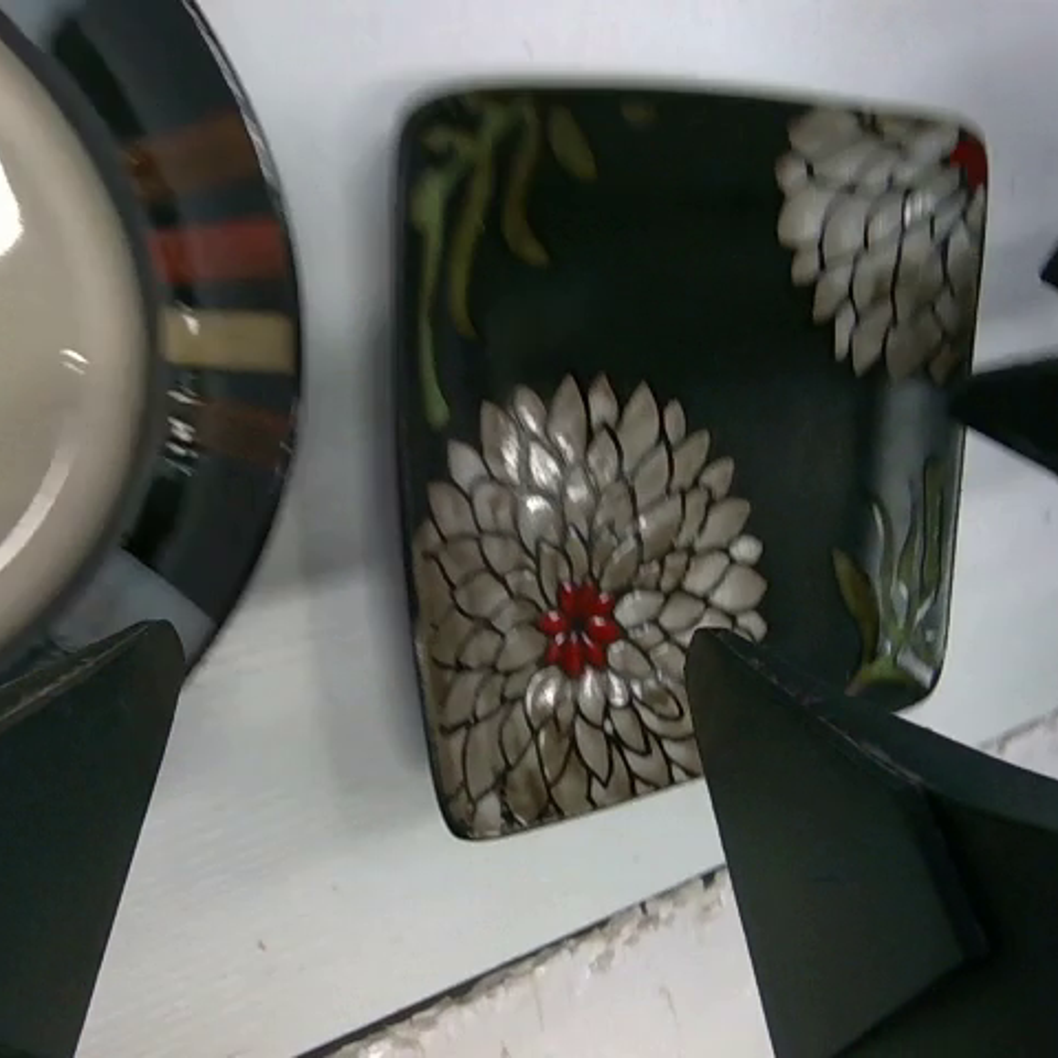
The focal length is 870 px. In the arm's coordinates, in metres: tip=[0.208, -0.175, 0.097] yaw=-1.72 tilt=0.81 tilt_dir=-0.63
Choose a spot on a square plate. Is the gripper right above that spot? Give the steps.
Square plate: at (686, 307)
Where the gripper would land: (309, 555)
Error right in the image ≈ 0.107 m
Error up in the image ≈ 0.065 m
Image right, in the arm's axes = (cos(yaw), sin(yaw)) = (cos(-1.72), sin(-1.72)) = (-0.149, -0.989)
Image up, in the arm's axes = (-sin(yaw), cos(yaw)) = (0.989, -0.149)
Move = error right · image right + error up · image up = 0.107 · (-0.149, -0.989) + 0.065 · (0.989, -0.149) = (0.048, -0.116) m
Target = tip + move = (0.208, -0.175) + (0.048, -0.116) = (0.256, -0.291) m
Length of the move = √(0.048² + (-0.116)²) = 0.126 m
Lined up (within 0.02 m)? 0.126 ≥ 0.02, so no
